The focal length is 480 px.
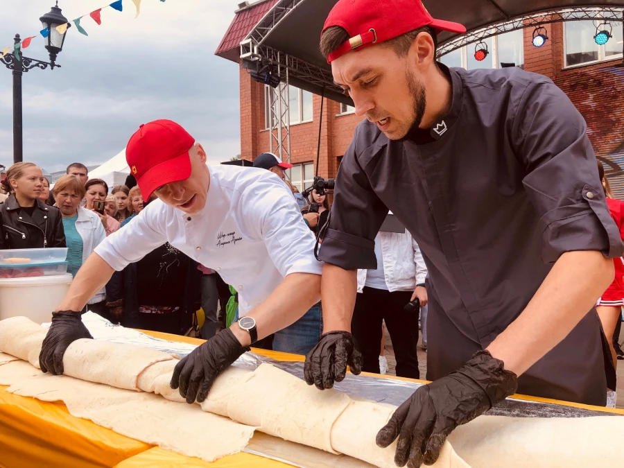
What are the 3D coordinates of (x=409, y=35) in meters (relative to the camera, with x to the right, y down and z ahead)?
(0.23, -0.48, 1.16)

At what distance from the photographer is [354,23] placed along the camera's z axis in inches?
44.5

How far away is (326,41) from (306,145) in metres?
10.4

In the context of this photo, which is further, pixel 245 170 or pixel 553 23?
pixel 553 23

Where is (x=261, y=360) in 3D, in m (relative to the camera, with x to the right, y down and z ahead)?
(-0.19, 0.48, 1.84)

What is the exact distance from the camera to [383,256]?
334cm

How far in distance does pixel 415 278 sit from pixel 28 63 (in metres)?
4.79

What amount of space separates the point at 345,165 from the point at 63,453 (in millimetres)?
1166

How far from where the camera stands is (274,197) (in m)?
1.85

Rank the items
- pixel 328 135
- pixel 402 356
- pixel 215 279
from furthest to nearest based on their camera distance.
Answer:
pixel 328 135 > pixel 215 279 > pixel 402 356

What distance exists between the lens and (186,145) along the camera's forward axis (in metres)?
1.75

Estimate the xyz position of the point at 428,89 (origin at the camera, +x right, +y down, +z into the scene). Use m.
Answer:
(0.30, -0.37, 1.25)

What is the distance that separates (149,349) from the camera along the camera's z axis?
1.87 metres

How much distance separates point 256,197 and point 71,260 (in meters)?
2.45

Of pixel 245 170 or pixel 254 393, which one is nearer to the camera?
pixel 254 393

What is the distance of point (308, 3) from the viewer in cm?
591

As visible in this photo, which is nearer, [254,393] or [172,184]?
[254,393]

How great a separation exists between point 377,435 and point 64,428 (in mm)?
866

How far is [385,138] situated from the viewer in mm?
1450

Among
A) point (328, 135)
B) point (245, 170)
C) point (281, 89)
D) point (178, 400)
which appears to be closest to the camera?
point (178, 400)

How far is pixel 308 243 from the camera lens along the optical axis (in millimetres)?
1721

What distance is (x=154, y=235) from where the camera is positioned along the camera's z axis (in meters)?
2.18

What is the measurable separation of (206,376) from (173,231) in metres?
0.81
